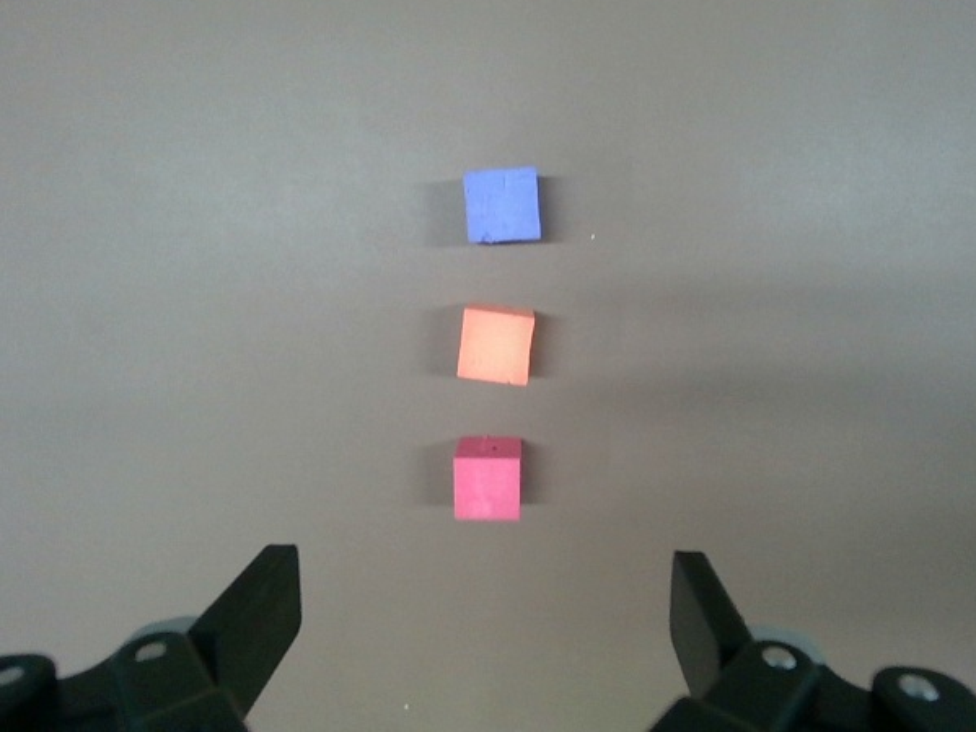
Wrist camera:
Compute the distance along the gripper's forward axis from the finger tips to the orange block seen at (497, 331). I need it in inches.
15 in.
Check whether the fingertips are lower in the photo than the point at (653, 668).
No.
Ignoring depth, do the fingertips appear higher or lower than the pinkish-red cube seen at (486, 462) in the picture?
Lower.
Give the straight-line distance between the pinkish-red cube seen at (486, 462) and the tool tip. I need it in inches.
16 in.
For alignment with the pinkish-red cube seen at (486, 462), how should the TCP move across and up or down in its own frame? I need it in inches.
Left by 1 in; down by 3 in.
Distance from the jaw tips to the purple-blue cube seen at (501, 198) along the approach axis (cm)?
38 cm.
